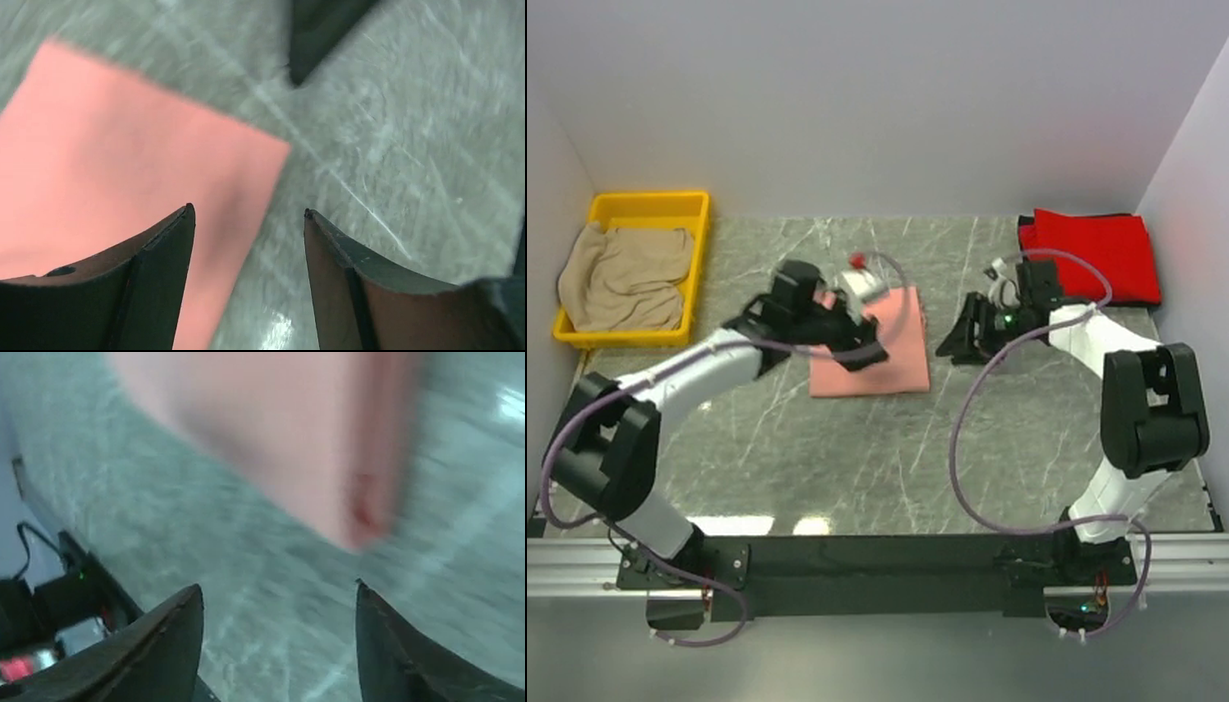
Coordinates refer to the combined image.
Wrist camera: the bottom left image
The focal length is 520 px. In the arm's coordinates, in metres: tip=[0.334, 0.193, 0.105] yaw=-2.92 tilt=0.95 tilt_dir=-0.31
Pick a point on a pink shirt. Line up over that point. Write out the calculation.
Pink shirt: pixel (259, 366)
Spot straight below the gripper: (450, 522)
Offset right in the picture ≈ -0.083 m
Offset up in the picture ≈ 0.050 m
Picture right, in the arm's axes = (cos(yaw), sin(yaw)) = (cos(-2.92), sin(-2.92)) = (-0.976, -0.220)
Picture up, in the arm's axes = (-sin(yaw), cos(yaw)) = (0.220, -0.976)
Move = offset right * picture right + offset up * picture up = -0.083 * (-0.976, -0.220) + 0.050 * (0.220, -0.976) = (0.092, -0.031) m
Target = tip + move = (0.334, 0.193) + (0.092, -0.031) = (0.426, 0.162) m
Distance to move = sqrt(0.092^2 + (-0.031)^2) = 0.097 m
Lined up before the move (within 0.02 m)? 0.097 >= 0.02, so no
